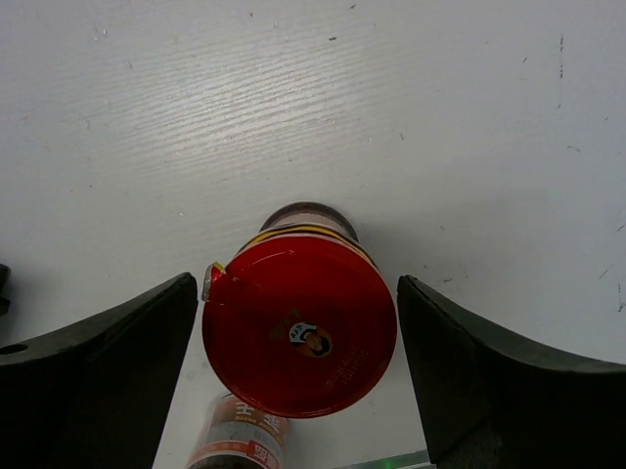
1. Distance of the dark red-lidded jar at (298, 327) from the lens in inches? Digits only.
4.9
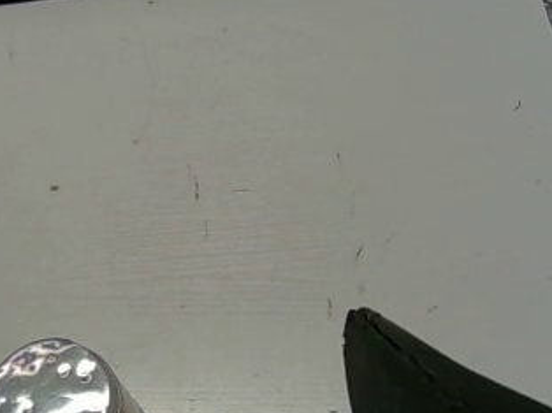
2. Distance of the surface at (542, 139) from the lens in inches? Digits only.
20.1
